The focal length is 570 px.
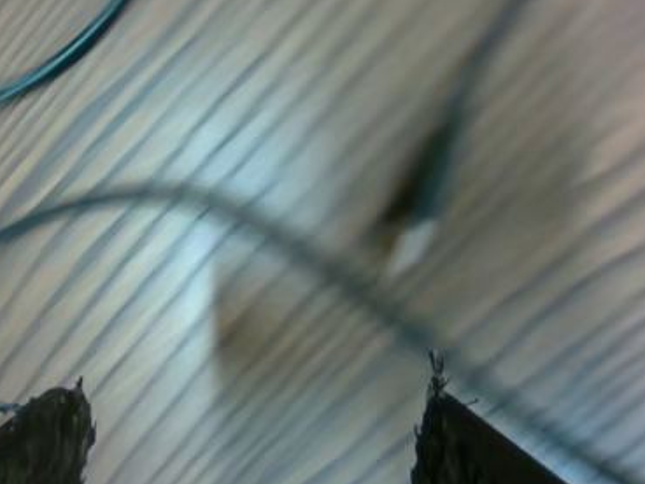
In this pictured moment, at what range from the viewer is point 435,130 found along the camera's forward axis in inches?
6.58

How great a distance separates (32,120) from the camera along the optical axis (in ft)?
0.55

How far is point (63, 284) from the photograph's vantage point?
0.567ft

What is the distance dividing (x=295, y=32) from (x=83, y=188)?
0.08m

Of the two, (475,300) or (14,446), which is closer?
(14,446)

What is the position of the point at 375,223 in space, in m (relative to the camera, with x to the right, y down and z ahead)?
(0.015, -0.006, 0.170)

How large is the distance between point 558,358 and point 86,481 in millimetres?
149

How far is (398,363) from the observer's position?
0.17m

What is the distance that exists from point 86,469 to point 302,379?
7.6 centimetres

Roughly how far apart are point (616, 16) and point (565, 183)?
0.05 m

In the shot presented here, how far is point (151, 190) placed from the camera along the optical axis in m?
0.17

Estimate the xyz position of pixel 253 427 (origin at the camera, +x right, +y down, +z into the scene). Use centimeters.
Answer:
(-2.2, 5.6, 17.5)

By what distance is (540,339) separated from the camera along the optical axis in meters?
0.17

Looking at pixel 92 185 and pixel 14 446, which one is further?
pixel 92 185

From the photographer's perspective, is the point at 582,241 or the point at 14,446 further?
the point at 582,241

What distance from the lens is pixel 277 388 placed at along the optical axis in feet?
0.57

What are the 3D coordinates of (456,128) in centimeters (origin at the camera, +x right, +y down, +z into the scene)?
(3.8, -3.3, 16.7)

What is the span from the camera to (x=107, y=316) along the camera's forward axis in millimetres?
173

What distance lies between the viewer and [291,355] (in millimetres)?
173

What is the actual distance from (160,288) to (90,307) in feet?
0.08

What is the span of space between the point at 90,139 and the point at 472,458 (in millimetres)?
143
